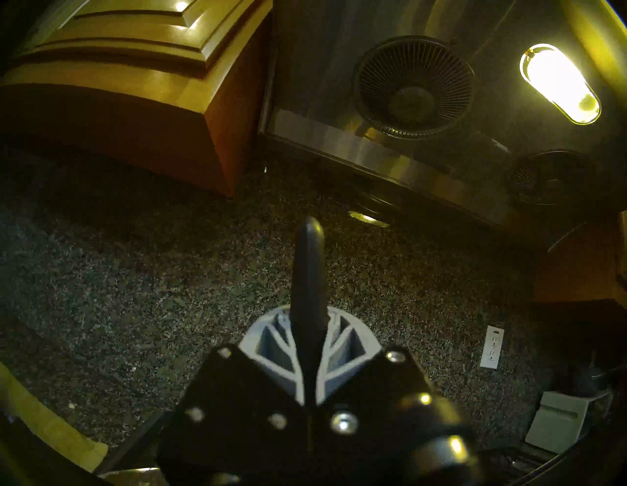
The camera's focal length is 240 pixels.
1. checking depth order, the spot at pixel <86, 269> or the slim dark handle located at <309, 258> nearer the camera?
slim dark handle located at <309, 258>
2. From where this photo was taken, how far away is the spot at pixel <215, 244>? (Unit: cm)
50.3
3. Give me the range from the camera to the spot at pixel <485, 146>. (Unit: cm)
42.8
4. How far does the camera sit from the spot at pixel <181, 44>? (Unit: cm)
24.4
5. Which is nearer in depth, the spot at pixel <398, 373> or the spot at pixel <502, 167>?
spot at pixel <398, 373>
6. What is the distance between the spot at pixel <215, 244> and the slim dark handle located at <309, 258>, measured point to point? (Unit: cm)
44.3
